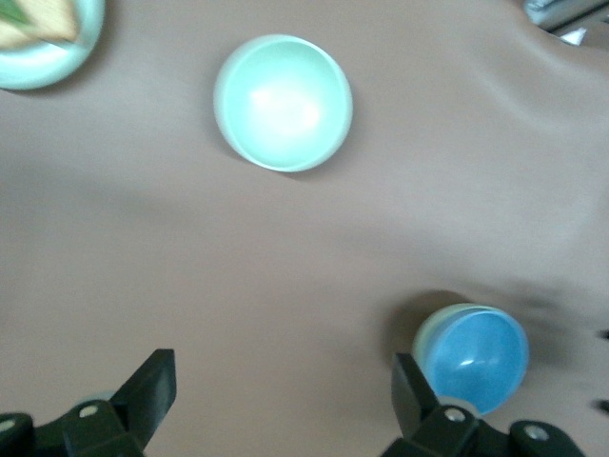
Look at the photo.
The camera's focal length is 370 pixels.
Prompt: I'm trying to figure out the layout here. Is the green bowl at (282, 94) on the left or the right of the plate at (36, 66) in the photo?
[A] right
[B] left
Response: A

Prompt: In terms of the image's left and right, which way does the green bowl at (282, 94) go to reach the blue bowl at (470, 351)?
[A] right
[B] left
Response: A

Prompt: Going by the picture alone, is the blue bowl at (470, 351) up or down from the green bowl at (282, 94)? Select one.
[A] down
[B] up
Response: A

Prompt: Does the green bowl at (282, 94) measure narrower than 8.8 centimetres?
[A] No
[B] Yes
Response: A

